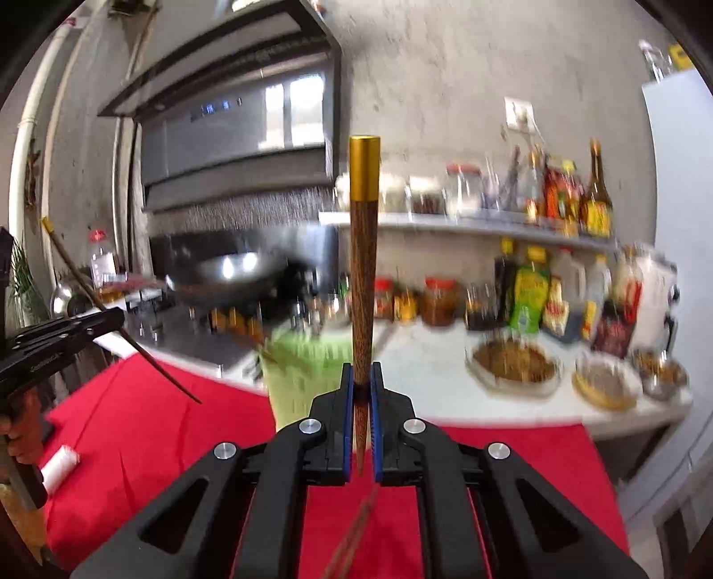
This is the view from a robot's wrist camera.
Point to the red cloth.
(147, 428)

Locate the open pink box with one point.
No open pink box in view

